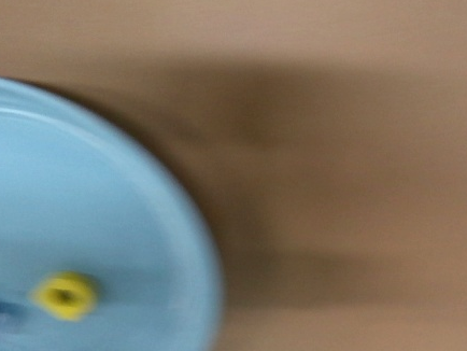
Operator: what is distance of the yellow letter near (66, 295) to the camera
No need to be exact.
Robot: Around 22 centimeters.
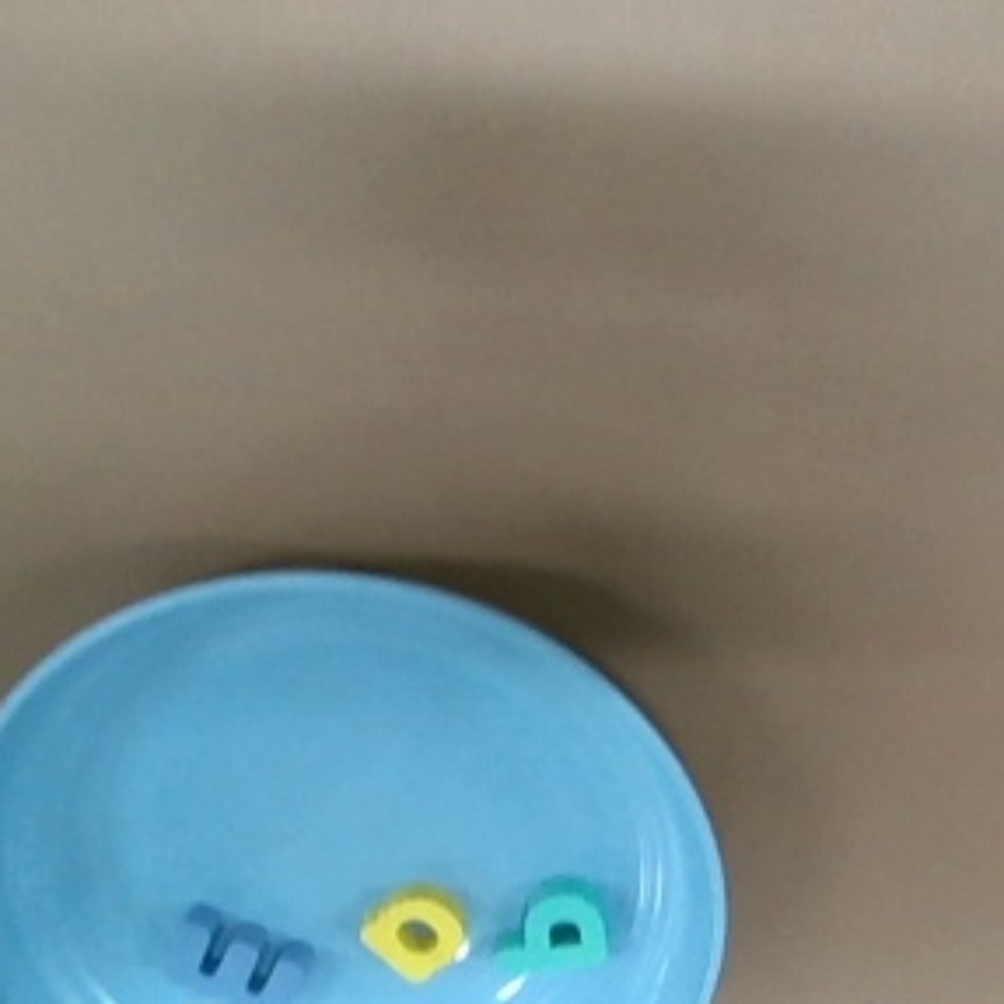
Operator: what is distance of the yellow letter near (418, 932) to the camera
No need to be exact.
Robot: Around 37 centimeters.
